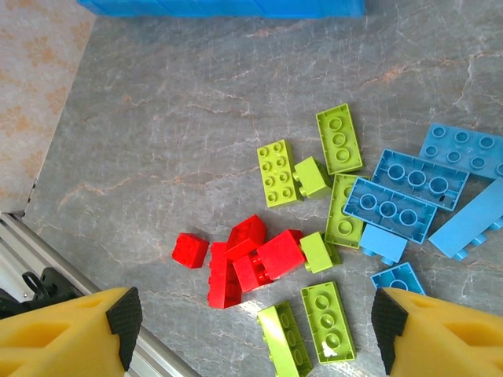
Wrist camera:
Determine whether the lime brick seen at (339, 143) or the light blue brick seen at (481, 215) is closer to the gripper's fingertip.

light blue brick

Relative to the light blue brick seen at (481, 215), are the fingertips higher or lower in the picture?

lower

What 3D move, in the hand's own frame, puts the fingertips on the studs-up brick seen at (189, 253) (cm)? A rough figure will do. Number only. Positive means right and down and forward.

(-7, 15, 21)

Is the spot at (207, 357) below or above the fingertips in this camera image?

below

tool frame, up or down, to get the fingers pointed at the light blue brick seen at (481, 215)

down

